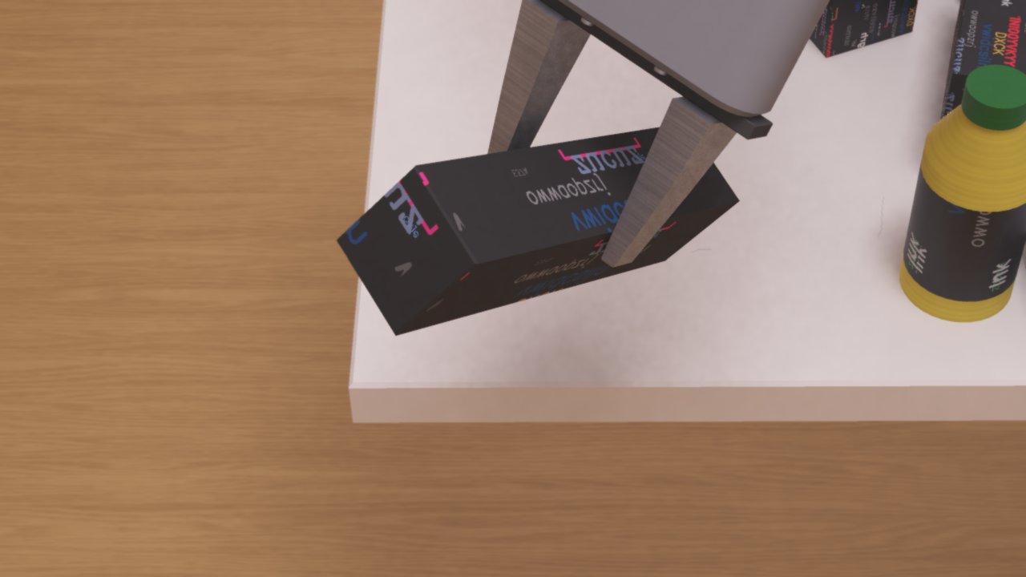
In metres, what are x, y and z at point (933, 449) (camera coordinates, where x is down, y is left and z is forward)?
(0.173, -0.450, 1.997)

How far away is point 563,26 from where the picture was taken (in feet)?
2.197

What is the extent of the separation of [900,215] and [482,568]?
1023 millimetres

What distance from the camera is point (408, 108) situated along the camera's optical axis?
1.022 metres

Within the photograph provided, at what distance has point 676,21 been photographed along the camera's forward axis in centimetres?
63.6

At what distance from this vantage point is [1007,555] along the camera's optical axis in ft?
6.240

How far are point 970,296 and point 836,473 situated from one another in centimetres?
110.7

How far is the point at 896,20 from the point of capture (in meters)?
1.046

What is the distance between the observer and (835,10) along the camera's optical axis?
102.1 centimetres

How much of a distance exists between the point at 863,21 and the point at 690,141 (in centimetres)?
42.6

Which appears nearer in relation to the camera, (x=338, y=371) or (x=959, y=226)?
(x=959, y=226)

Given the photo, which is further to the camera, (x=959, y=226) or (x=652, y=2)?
(x=959, y=226)

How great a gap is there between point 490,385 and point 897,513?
1146mm

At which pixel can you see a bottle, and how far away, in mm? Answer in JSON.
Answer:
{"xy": [970, 203], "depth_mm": 852}

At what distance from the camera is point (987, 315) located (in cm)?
90.8

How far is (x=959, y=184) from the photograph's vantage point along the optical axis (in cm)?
84.7

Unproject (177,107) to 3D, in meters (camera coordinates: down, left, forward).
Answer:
(-0.232, 0.430, 2.395)

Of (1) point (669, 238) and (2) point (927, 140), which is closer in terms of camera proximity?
(1) point (669, 238)
